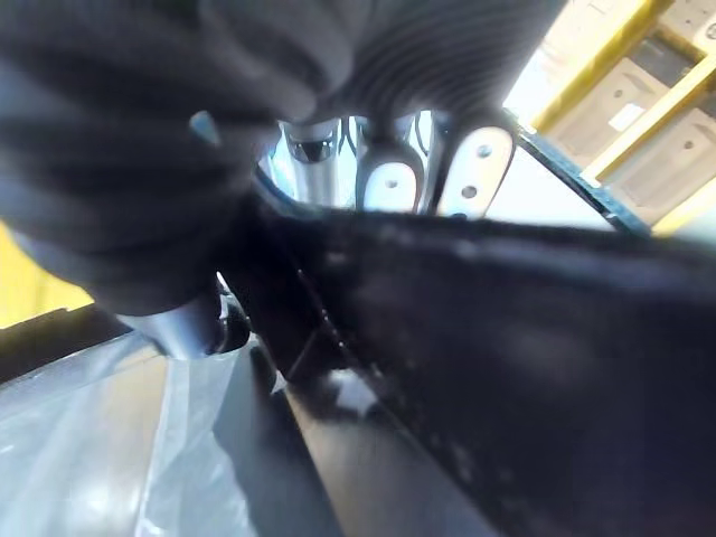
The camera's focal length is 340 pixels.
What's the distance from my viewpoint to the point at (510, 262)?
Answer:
0.067 metres.
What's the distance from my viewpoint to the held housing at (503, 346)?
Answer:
0.077 metres.
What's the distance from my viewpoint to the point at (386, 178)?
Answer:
0.079 metres.
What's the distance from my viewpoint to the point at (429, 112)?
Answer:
0.076 metres.
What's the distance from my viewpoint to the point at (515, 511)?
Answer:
0.094 metres.
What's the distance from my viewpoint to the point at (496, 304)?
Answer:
0.073 metres.
